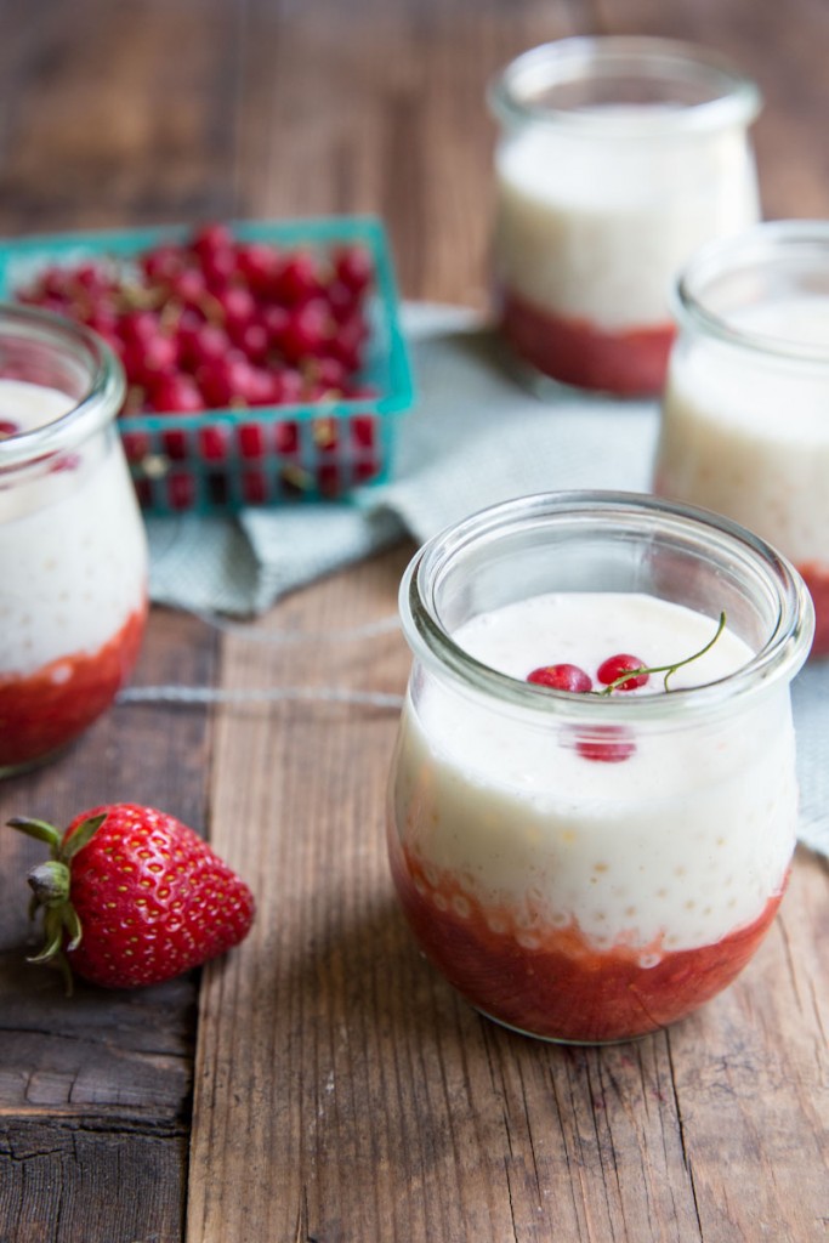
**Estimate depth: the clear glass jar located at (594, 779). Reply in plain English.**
Estimated at 35.9 cm.

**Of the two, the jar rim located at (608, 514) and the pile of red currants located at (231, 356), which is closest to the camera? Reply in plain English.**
The jar rim, by the look of it.

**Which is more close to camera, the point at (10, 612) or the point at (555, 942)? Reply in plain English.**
That's the point at (555, 942).

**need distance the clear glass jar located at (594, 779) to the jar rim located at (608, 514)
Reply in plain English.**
Just about 6.0 cm.

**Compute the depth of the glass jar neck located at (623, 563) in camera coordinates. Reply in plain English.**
Depth: 40.7 cm.

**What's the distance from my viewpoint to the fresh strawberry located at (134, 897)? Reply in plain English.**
Maybe 38.8 cm.

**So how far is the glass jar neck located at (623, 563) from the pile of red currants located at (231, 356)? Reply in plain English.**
Best guess: 18.0 cm.

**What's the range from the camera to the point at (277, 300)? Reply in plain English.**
It's 59.1 cm away.

